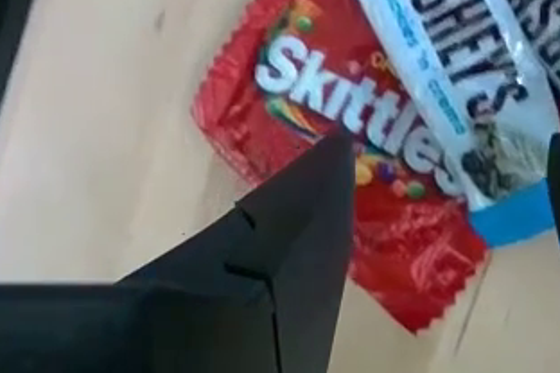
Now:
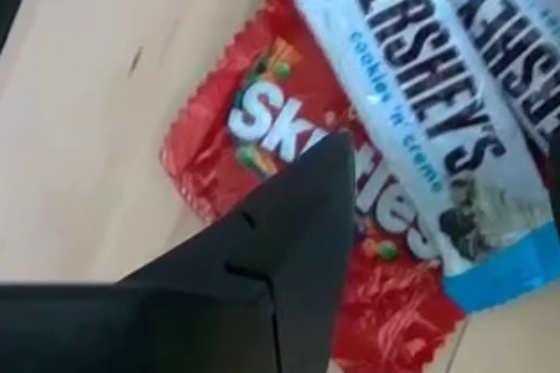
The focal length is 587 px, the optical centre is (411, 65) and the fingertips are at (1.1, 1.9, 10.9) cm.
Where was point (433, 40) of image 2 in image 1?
out of view
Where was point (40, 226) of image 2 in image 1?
[81, 186]
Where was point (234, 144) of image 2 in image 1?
[263, 97]
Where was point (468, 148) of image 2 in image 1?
[490, 92]
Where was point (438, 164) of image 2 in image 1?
[461, 108]
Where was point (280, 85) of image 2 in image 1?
[303, 38]
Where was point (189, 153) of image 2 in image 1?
[219, 108]
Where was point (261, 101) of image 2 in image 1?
[285, 55]
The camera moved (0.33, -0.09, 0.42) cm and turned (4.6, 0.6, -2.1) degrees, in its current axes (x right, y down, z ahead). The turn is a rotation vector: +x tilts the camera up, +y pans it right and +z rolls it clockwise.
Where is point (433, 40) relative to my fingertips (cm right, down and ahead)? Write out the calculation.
Same point in image 1: out of view, so can't triangulate
Depth ≈ 12.2 cm
Right of the camera = (x - centre x) × depth / focal length = (433 - 411) × 12.2 / 587 = 0.5 cm
Down from the camera = (y - centre y) × depth / focal length = (40 - 65) × 12.2 / 587 = -0.5 cm
From the fingertips = (right, down, depth) - fingertips = (0.5, -0.5, 12.2) - (1.1, 1.9, 10.9) = (-0.6, -2.4, 1.3) cm
Would closing now pinch that exact spot? no
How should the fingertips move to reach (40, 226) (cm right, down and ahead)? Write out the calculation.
Same point in image 1: (81, 186)
Lens distortion: small
With the camera's turn undone = (81, 186) rotated by (-4.6, -0.6, 2.1) degrees = (61, 224)
Shift in x = 61 - 40 = 21 px
Pixels from centre = 61 - 411 = -350 px
Depth = (focal length × move right - pixels from centre × move ahead) / shift = (587 × 0.33 - (-350) × 0.42) / 21 = (193.71 - (-147)) / 21 = 340.71 / 21 = 16.2 cm
Right of the camera ≈ -10.4 cm
Down from the camera ≈ 4.5 cm
From the fingertips = (right, down, depth) - fingertips = (-10.4, 4.5, 16.2) - (1.1, 1.9, 10.9) = (-11.5, 2.6, 5.3) cm
Would closing now pinch that exact spot? no
